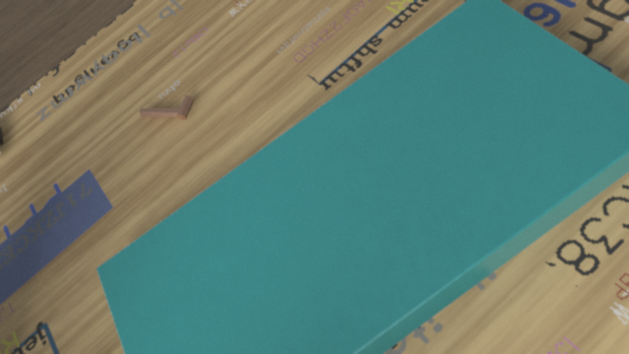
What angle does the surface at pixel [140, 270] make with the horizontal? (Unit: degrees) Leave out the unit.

0

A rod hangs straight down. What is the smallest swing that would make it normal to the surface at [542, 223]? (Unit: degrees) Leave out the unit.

90

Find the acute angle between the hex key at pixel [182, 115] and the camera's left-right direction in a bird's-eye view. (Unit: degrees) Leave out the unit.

15

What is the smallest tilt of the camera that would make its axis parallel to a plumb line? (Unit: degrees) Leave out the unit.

36

